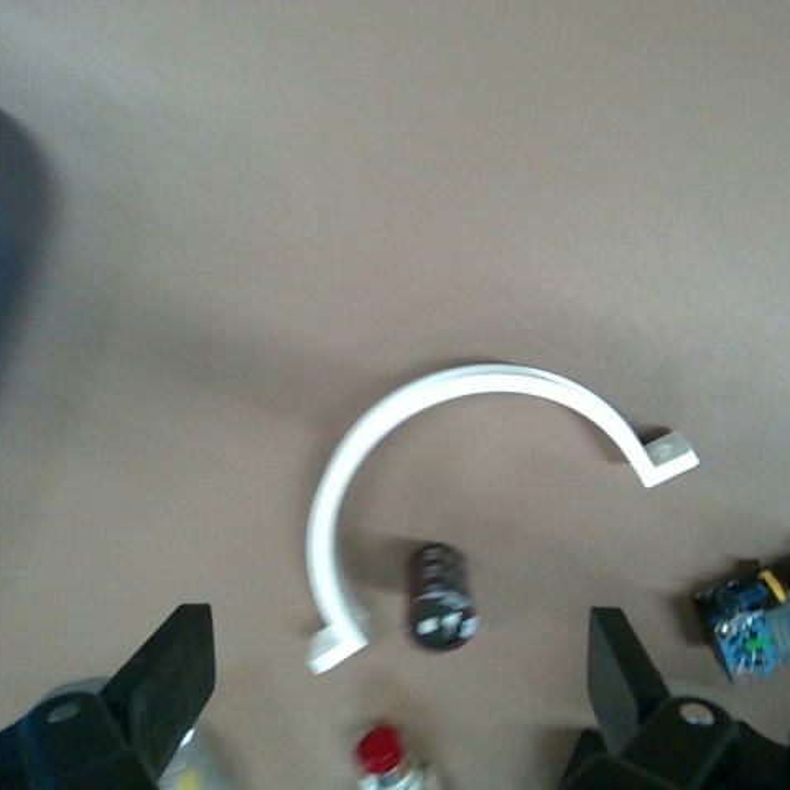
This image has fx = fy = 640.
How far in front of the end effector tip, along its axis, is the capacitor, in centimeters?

Something like 9.9 cm.

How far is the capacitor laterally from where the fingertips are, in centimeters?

From here, 1.1 cm to the right.

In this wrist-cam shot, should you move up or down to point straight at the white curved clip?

Up, as the camera sees it.

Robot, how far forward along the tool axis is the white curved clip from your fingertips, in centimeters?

About 10.6 cm.

